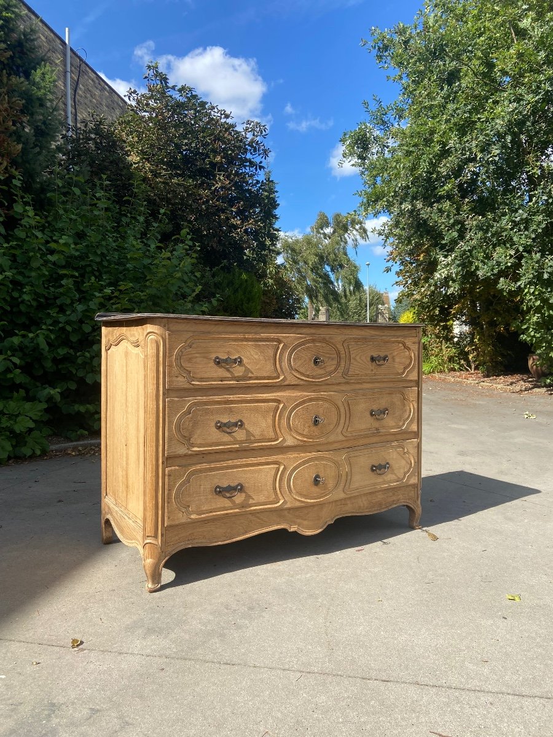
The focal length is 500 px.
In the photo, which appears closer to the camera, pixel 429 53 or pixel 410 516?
pixel 410 516

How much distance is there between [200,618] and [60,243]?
14.1ft

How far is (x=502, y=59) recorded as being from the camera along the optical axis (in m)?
9.59

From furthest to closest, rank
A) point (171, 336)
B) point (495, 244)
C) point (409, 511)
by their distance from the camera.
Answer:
point (495, 244) → point (409, 511) → point (171, 336)

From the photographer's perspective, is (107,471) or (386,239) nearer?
(107,471)

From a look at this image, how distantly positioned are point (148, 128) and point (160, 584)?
32.0 feet

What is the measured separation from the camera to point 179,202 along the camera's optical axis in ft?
31.8

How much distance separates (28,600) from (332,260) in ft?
104

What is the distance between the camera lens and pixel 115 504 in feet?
9.52

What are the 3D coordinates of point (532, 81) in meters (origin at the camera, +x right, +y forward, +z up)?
(4.51, 8.87, 5.06)

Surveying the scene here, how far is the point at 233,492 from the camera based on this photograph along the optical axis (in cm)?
264

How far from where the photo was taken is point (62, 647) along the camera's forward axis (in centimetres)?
200

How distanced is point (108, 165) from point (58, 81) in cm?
268

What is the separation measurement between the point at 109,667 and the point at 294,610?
2.76 feet

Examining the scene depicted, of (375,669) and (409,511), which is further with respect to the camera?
(409,511)

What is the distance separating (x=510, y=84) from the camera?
9641 mm

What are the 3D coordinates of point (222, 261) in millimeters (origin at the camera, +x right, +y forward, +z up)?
(-1189, 11000, 2332)

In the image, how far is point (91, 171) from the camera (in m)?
8.62

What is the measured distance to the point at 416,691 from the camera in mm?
1759

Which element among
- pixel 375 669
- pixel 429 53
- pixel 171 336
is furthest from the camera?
pixel 429 53

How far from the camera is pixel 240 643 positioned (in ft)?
6.72

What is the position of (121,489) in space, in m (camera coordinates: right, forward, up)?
(-0.87, 2.81, -0.68)

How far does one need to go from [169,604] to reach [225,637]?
408mm
